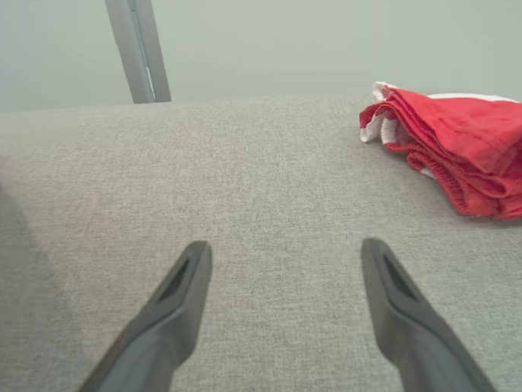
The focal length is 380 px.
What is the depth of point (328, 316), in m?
0.185
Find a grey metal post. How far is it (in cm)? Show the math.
Location: (132, 23)
Edges: (111, 27), (155, 19)
Span in the image = sqrt((155 - 111)^2 + (27 - 19)^2) = 45 px
Actual span ≈ 7.4 cm
Depth = focal length * actual span / span in the image = 380 * 7.4 / 45 = 62.5 cm
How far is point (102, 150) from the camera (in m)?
0.306
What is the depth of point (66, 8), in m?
0.595
